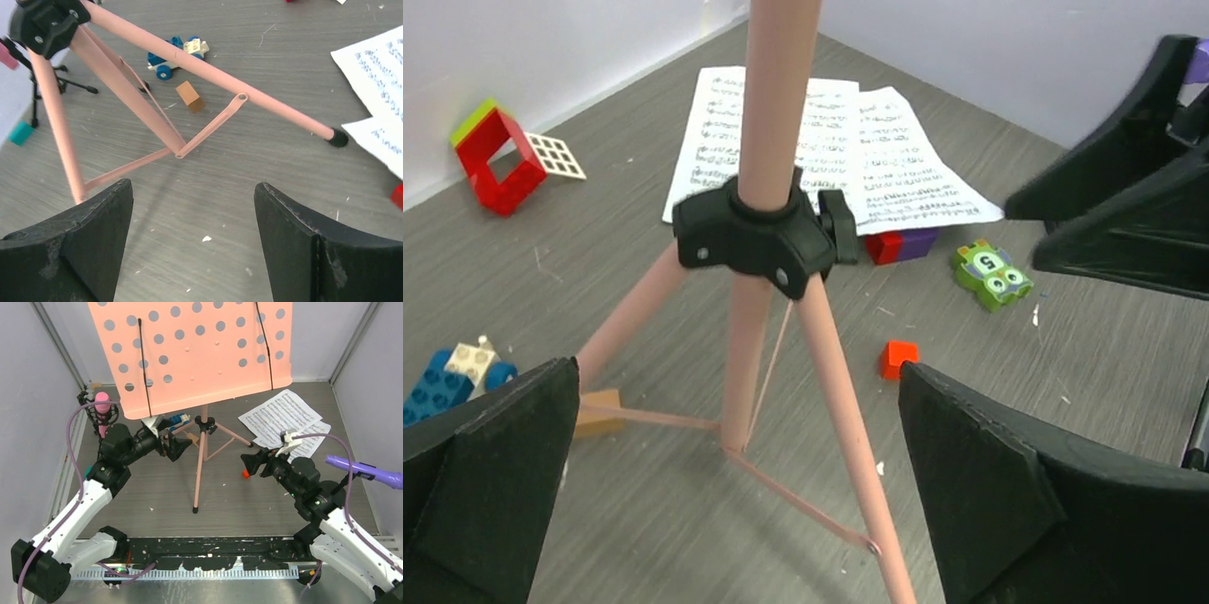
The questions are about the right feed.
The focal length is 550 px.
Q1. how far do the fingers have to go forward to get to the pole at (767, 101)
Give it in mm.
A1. Approx. 72 mm.

